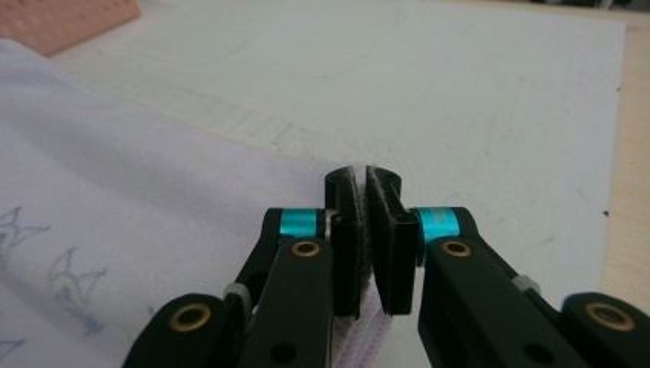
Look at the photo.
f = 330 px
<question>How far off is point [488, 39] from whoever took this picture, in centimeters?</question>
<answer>Approx. 30.8 cm.</answer>
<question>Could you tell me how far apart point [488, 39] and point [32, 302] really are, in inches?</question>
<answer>Approx. 15.4 in.</answer>
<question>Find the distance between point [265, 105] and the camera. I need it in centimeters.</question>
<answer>Approx. 27.0 cm.</answer>
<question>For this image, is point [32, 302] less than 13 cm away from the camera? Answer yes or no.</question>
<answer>No.</answer>
